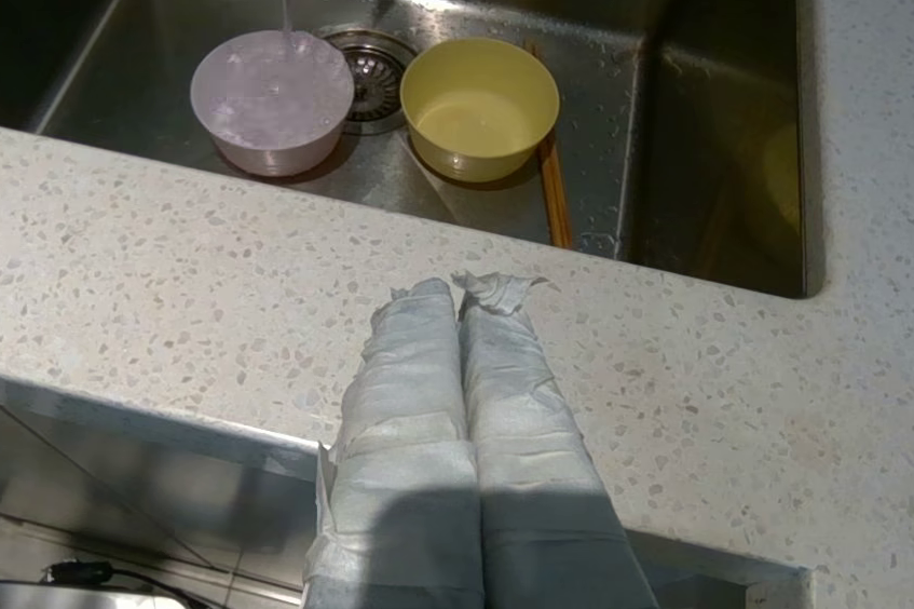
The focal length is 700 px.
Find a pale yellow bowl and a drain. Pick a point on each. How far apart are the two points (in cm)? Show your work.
Pale yellow bowl: at (480, 92), depth ~ 56.7 cm
Drain: at (379, 57), depth ~ 59.7 cm
Gap in the image plane ~ 9.2 cm
Depth gap = 59.7 - 56.7 = 3.0 cm
Straight-line distance = sqrt(gap in the image plane**2 + depth gap**2) = sqrt(9.2**2 + 3.0**2) = 9.7 cm
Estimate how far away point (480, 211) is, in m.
0.529
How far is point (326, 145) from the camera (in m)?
0.526
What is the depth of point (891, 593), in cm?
20.0
